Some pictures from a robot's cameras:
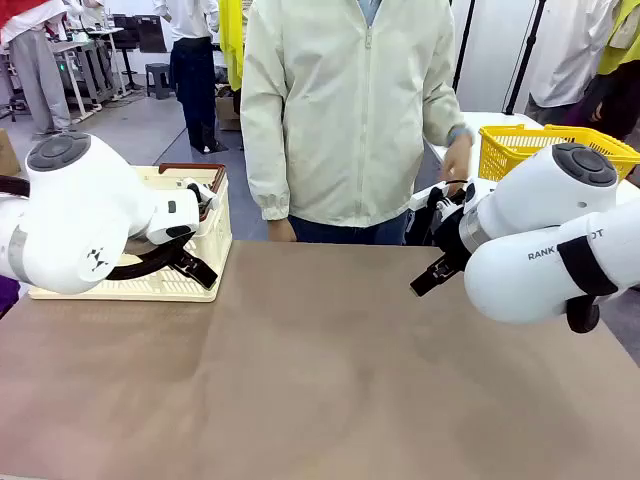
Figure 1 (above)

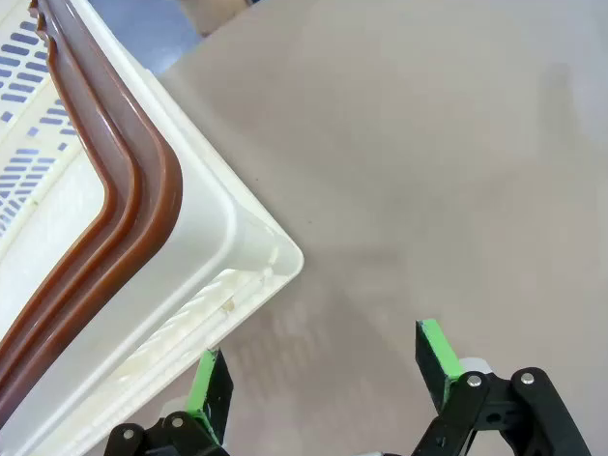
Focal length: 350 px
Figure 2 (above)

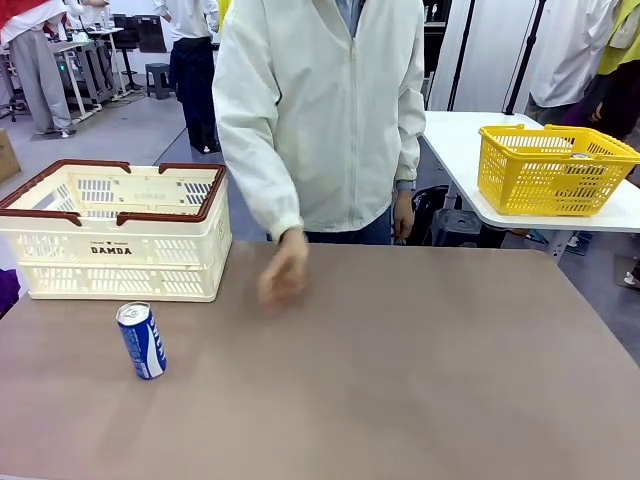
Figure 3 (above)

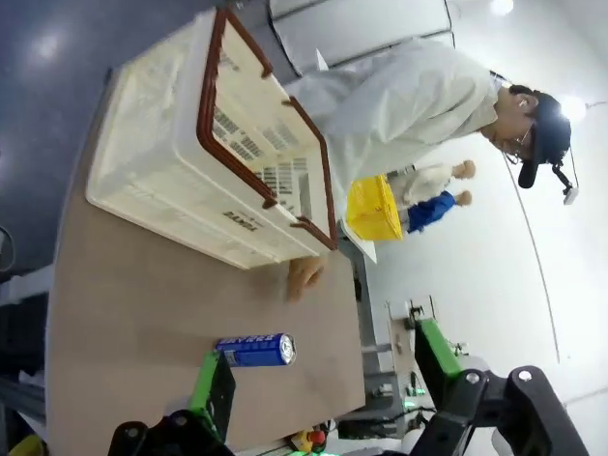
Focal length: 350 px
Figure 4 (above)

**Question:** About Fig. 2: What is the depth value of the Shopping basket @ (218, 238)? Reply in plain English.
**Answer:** Depth: 9.3 centimetres.

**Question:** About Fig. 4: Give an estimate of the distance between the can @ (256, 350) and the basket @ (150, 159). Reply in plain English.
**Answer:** Around 33.0 centimetres, point to point.

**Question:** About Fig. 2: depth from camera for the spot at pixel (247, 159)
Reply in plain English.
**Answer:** Depth: 28.4 centimetres.

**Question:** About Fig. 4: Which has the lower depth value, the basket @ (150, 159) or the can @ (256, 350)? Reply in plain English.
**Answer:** That would be the basket.

